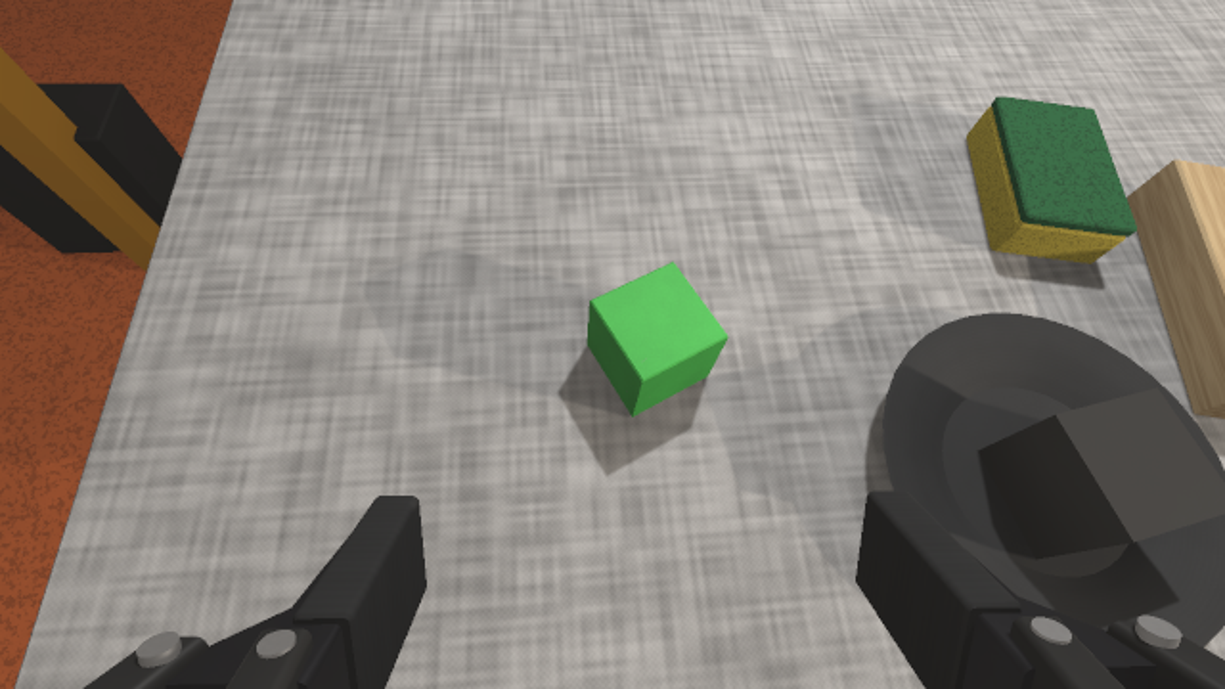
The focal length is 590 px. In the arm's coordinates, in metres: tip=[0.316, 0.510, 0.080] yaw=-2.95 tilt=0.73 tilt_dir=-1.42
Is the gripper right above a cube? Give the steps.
Cube: pixel (653, 337)
Going straight down, the gripper lands at: (607, 589)
Gap right in the image ≈ 0.018 m
Gap up in the image ≈ 0.091 m
Image right, in the arm's axes = (cos(yaw), sin(yaw)) = (cos(-2.95), sin(-2.95)) = (-0.982, -0.190)
Image up, in the arm's axes = (-sin(yaw), cos(yaw)) = (0.190, -0.982)
Move = gap right × image right + gap up × image up = 0.018 × (-0.982, -0.190) + 0.091 × (0.190, -0.982) = (0.000, -0.093) m
Target = tip + move = (0.316, 0.510) + (0.000, -0.093) = (0.316, 0.417) m
Distance to move = √(0.000² + (-0.093)²) = 0.093 m
Lined up (within 0.02 m)? 0.093 ≥ 0.02, so no
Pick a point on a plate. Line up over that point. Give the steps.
Plate: pixel (1003, 395)
Going straight down, the gripper lands at: (607, 589)
Gap right in the image ≈ 0.190 m
Gap up in the image ≈ 0.083 m
Image right, in the arm's axes = (cos(yaw), sin(yaw)) = (cos(-2.95), sin(-2.95)) = (-0.982, -0.190)
Image up, in the arm's axes = (-sin(yaw), cos(yaw)) = (0.190, -0.982)
Move = gap right × image right + gap up × image up = 0.190 × (-0.982, -0.190) + 0.083 × (0.190, -0.982) = (-0.171, -0.118) m
Target = tip + move = (0.316, 0.510) + (-0.171, -0.118) = (0.145, 0.392) m
Distance to move = √((-0.171)² + (-0.118)²) = 0.208 m
Already lined up (within 0.02 m)? 0.208 ≥ 0.02, so no
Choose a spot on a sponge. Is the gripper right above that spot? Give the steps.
Sponge: pixel (1047, 180)
Going straight down, the gripper lands at: (607, 589)
Gap right in the image ≈ 0.231 m
Gap up in the image ≈ 0.194 m
Image right, in the arm's axes = (cos(yaw), sin(yaw)) = (cos(-2.95), sin(-2.95)) = (-0.982, -0.190)
Image up, in the arm's axes = (-sin(yaw), cos(yaw)) = (0.190, -0.982)
Move = gap right × image right + gap up × image up = 0.231 × (-0.982, -0.190) + 0.194 × (0.190, -0.982) = (-0.190, -0.234) m
Target = tip + move = (0.316, 0.510) + (-0.190, -0.234) = (0.126, 0.276) m
Distance to move = √((-0.190)² + (-0.234)²) = 0.301 m
Lined up (within 0.02 m)? 0.301 ≥ 0.02, so no
